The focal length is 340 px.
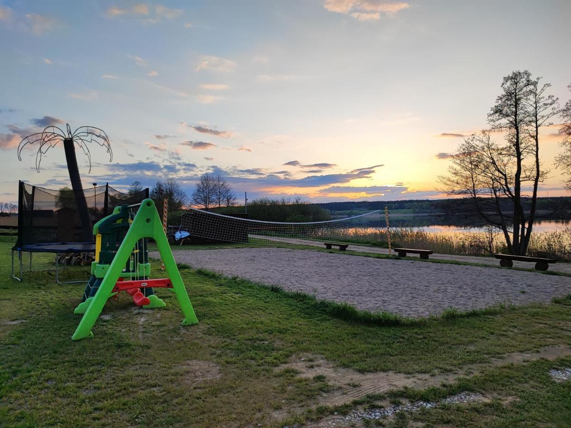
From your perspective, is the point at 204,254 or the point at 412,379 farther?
the point at 204,254

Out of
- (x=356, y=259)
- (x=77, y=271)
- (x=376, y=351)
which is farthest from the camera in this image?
(x=356, y=259)

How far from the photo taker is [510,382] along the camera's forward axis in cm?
282

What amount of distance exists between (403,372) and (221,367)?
64.4 inches

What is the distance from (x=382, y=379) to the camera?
2.88 m

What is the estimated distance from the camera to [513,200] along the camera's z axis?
17.6 metres

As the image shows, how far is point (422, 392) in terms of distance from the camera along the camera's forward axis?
262cm

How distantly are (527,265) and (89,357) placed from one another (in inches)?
528

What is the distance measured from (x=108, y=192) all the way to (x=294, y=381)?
8.28m

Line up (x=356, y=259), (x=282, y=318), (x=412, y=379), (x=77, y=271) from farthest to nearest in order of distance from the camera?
1. (x=356, y=259)
2. (x=77, y=271)
3. (x=282, y=318)
4. (x=412, y=379)

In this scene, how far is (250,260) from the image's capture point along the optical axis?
11.2 metres

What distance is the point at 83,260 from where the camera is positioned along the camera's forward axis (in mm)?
9609

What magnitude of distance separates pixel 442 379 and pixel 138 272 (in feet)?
13.8

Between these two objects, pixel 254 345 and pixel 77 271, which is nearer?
pixel 254 345

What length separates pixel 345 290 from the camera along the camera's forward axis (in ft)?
21.4

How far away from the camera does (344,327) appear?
14.1 ft

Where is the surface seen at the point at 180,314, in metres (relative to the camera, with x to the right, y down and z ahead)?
(-1.49, 1.42, 4.90)

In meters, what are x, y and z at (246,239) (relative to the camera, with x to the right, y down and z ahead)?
(-2.08, 1.36, 18.45)

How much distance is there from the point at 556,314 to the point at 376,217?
11.9m

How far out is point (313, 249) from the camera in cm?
1442

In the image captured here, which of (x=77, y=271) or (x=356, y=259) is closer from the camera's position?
(x=77, y=271)

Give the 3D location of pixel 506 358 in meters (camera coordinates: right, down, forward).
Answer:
(2.16, 1.41, 3.37)

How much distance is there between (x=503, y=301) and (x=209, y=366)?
5.12m
